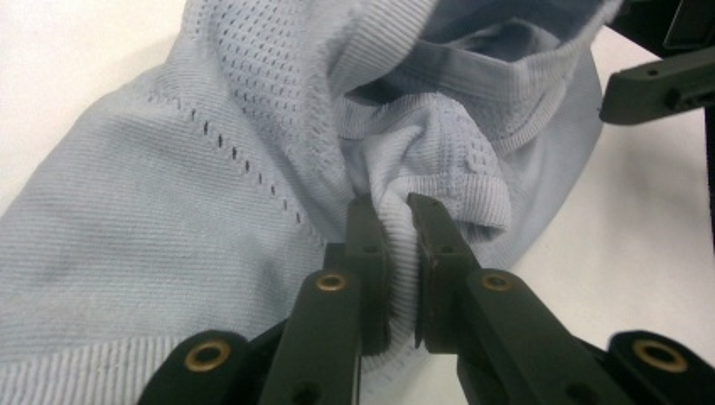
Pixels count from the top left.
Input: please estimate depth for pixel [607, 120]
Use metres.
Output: 0.146 metres, roughly.
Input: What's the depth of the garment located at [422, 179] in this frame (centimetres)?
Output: The camera is 11.6 centimetres from the garment located at [422, 179].
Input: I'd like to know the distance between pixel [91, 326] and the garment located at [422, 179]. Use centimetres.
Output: roughly 9.8 centimetres
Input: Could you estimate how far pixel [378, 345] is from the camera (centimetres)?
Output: Approximately 7.9 centimetres.
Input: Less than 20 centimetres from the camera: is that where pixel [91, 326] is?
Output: Yes
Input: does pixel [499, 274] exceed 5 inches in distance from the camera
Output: No
